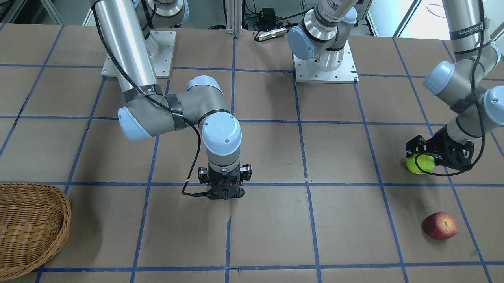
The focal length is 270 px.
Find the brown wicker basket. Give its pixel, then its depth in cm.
(35, 218), 75.8 cm
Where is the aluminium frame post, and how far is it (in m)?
(234, 8), 1.089 m
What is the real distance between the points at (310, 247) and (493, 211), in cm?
59.2
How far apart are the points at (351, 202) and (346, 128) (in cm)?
27.6
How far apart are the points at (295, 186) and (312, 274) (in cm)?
25.2
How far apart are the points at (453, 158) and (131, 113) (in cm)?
76.8
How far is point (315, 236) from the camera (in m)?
0.788
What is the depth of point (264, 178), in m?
0.869
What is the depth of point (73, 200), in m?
0.799
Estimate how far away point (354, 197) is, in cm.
85.6
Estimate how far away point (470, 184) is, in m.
0.896
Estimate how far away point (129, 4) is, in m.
0.551
